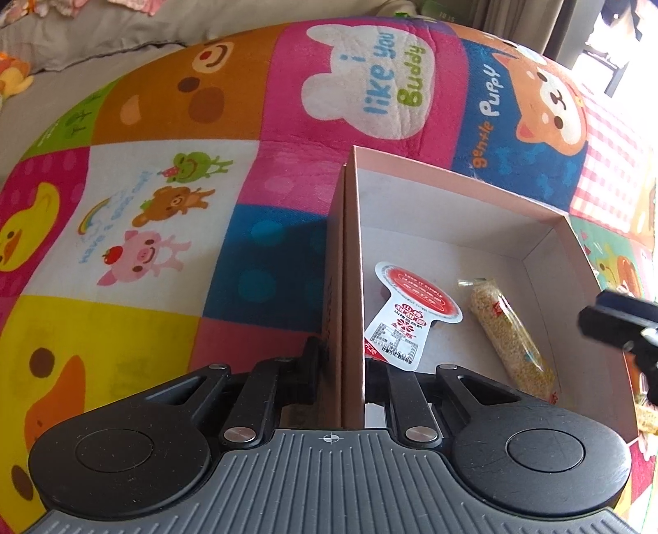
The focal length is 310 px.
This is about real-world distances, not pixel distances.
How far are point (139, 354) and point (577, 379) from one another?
0.285 metres

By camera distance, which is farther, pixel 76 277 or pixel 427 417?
pixel 76 277

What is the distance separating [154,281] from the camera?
17.3 centimetres

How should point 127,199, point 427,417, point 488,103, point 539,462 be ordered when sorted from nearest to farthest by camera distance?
point 539,462
point 427,417
point 127,199
point 488,103

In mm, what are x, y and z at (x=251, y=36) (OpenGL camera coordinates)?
(-84, 246, -244)

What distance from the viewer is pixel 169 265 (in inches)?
7.15

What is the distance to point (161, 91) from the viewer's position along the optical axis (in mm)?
234

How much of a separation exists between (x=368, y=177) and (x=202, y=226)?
0.119m

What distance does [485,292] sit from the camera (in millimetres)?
187

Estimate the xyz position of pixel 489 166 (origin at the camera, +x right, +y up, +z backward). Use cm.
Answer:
(17.2, 11.7, -29.3)

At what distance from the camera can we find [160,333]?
0.153 meters

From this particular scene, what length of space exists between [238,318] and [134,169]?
0.211m

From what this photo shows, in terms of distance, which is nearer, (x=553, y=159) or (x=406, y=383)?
(x=406, y=383)

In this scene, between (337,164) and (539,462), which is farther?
(337,164)

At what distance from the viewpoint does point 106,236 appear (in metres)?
0.199

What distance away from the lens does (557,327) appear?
19.0 centimetres

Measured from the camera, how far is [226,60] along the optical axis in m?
0.235

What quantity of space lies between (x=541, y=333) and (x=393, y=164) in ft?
0.560

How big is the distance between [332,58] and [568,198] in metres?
0.335

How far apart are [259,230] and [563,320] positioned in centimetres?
23.7

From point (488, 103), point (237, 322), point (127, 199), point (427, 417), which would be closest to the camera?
point (427, 417)

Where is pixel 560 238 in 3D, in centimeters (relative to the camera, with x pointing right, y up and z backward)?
(18.3, 2.8, -19.7)

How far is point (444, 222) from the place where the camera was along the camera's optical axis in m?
0.211
